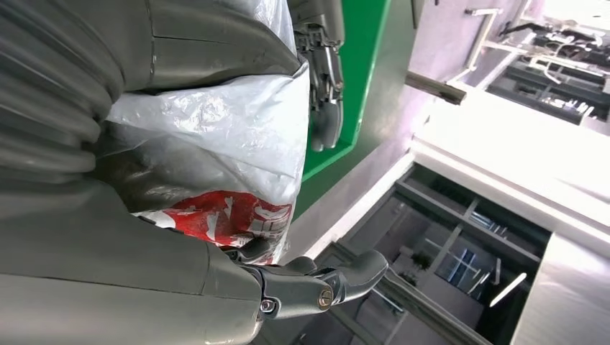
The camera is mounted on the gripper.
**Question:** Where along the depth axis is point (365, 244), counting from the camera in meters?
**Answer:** 2.95

